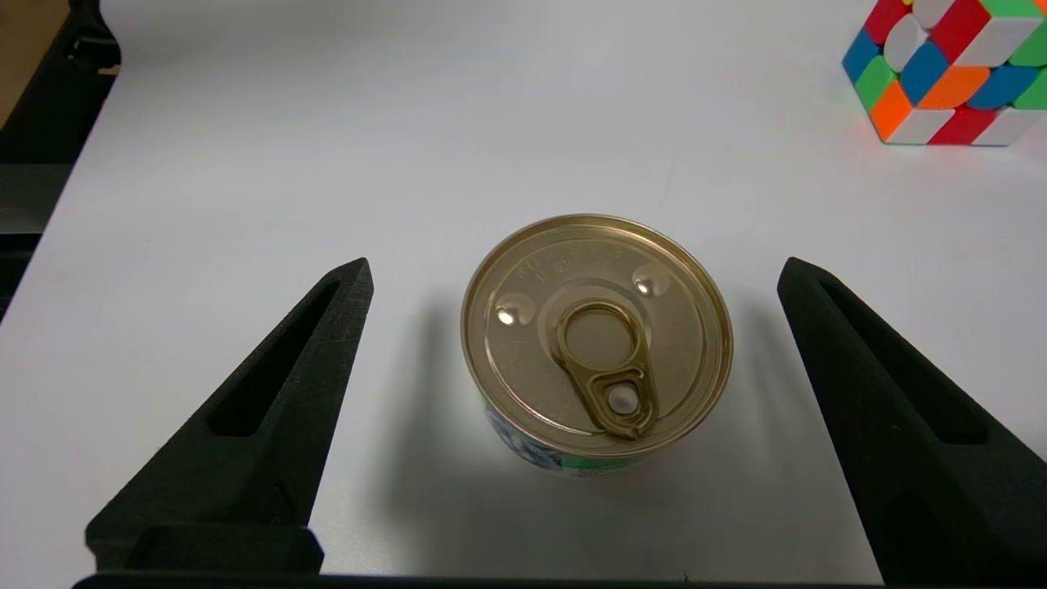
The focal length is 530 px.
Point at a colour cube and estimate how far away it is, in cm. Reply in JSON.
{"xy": [946, 56], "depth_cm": 19.3}
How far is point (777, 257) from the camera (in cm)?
19.9
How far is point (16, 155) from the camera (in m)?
0.34
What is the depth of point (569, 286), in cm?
13.8
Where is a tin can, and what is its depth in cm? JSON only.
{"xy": [598, 342], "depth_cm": 13.2}
